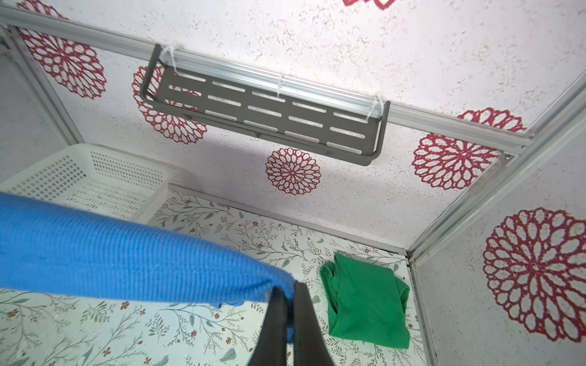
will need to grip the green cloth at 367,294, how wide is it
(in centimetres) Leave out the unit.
20.3
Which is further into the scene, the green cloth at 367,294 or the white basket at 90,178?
white basket
